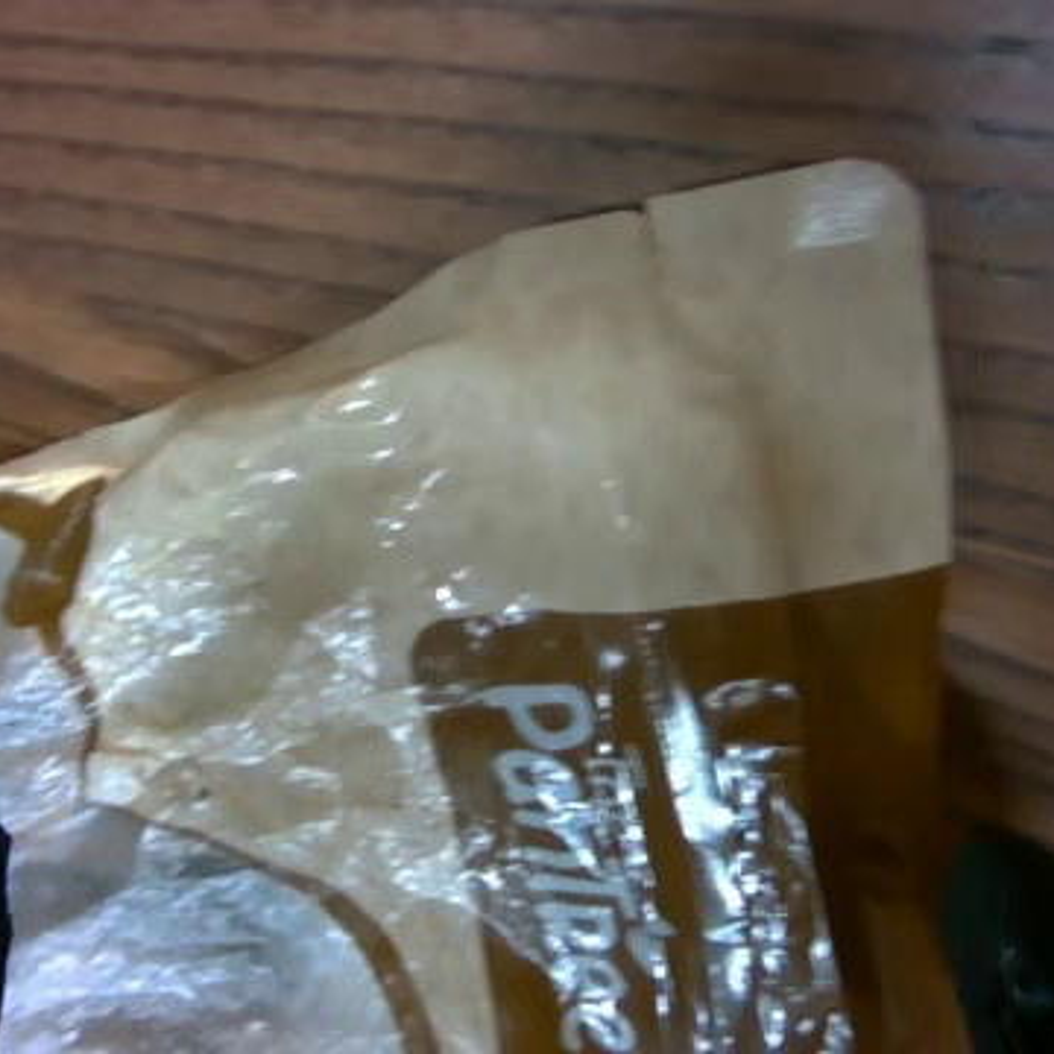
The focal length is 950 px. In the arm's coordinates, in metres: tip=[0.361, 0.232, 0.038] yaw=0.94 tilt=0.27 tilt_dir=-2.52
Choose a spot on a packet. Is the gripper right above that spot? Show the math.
Packet: at (411, 657)
Going straight down, the gripper lands at: (562, 710)
Error right in the picture ≈ -0.022 m
Error up in the picture ≈ 0.004 m
Picture right, in the arm's axes = (cos(yaw), sin(yaw)) = (cos(0.94), sin(0.94)) = (0.590, 0.808)
Picture up, in the arm's axes = (-sin(yaw), cos(yaw)) = (-0.808, 0.590)
Move = error right * picture right + error up * picture up = -0.022 * (0.590, 0.808) + 0.004 * (-0.808, 0.590) = (-0.016, -0.015) m
New position = tip + move = (0.361, 0.232) + (-0.016, -0.015) = (0.345, 0.217) m
Distance to move = sqrt((-0.016)^2 + (-0.015)^2) = 0.022 m
Lined up (within 0.02 m)? 0.022 >= 0.02, so no
